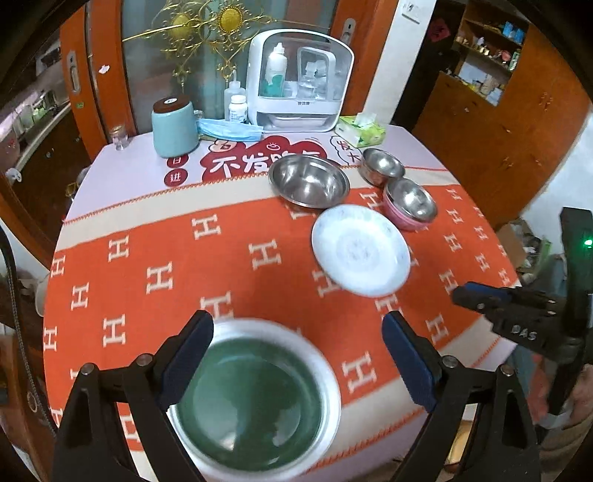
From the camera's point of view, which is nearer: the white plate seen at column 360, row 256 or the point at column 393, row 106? white plate seen at column 360, row 256
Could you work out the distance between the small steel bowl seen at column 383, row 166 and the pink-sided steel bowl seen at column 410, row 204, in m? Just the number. 0.126
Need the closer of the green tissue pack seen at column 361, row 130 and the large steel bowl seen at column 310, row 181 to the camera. large steel bowl
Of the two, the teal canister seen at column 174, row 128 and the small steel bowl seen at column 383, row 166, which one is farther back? small steel bowl
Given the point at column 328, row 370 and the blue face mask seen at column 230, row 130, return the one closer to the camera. point at column 328, row 370
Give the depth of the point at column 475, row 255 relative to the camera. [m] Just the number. 0.444
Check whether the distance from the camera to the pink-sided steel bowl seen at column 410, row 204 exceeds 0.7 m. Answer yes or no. no
